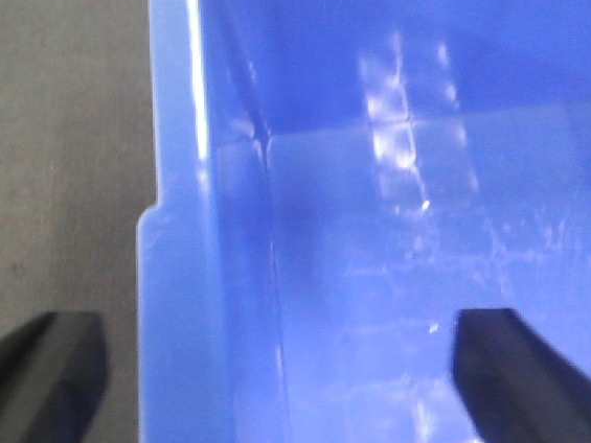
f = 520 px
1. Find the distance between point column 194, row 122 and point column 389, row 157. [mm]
approx. 193 millimeters
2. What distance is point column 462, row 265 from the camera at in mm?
approx. 310 millimeters
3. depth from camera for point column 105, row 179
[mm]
approx. 344 millimeters
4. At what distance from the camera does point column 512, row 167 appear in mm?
approx. 325 millimeters
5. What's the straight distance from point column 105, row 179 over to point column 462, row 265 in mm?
approx. 235 millimeters
